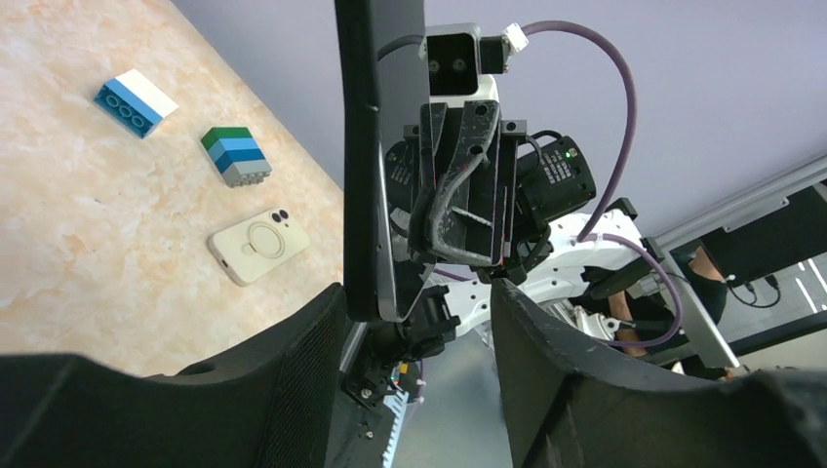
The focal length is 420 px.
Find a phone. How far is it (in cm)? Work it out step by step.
Location: (254, 246)
Endpoints: (245, 220), (274, 267)
Span in the image = sqrt((274 - 245)^2 + (267 - 220)^2) = 55 px
Physical span ≈ 7.5 cm
Depth = focal length * physical span / span in the image = 420 * 7.5 / 55 = 57.3 cm
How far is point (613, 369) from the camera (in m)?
0.071
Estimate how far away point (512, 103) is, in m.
0.731
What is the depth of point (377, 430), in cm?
56.4
